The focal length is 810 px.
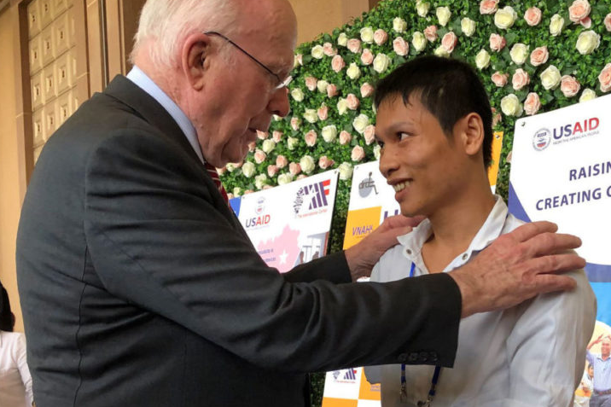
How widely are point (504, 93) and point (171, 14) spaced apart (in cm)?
240

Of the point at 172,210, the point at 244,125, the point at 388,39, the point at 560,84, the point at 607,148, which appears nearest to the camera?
the point at 172,210

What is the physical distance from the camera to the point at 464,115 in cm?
171

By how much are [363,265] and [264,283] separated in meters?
0.71

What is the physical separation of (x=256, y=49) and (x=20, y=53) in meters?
10.1

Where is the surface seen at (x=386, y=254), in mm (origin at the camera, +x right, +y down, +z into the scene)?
(189, 119, 1879)

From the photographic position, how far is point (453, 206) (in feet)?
5.57

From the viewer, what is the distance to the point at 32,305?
4.71ft

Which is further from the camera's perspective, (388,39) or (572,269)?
(388,39)

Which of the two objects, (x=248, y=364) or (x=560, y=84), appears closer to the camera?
(x=248, y=364)

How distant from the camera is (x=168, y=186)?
4.28 ft

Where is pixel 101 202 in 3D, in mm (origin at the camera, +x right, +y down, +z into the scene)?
(-323, -1, 1297)

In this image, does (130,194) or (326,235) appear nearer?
(130,194)

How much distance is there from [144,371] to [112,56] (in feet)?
22.0

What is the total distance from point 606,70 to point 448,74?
5.50ft

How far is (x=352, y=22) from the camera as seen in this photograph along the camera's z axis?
4.75m

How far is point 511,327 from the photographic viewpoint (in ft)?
4.79

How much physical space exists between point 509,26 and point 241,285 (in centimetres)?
271

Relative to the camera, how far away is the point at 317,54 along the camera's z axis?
494cm

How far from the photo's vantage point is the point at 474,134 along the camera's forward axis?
1714mm

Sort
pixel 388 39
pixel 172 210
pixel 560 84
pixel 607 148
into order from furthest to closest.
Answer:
pixel 388 39
pixel 560 84
pixel 607 148
pixel 172 210

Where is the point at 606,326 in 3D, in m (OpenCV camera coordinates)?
(1.01, 0.41, 2.69)

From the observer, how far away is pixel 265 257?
497 centimetres
